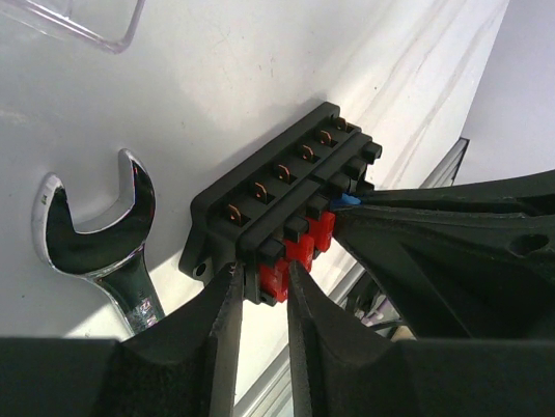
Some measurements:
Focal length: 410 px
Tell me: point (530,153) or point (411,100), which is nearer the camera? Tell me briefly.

Should be point (411,100).

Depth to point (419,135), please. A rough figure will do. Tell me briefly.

About 396 mm.

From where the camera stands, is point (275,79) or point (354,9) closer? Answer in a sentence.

Point (275,79) is nearer the lens.

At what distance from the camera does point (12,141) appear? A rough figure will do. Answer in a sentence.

It's roughly 84 mm from the lens.

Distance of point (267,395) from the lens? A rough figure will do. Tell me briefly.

Depth: 313 mm.

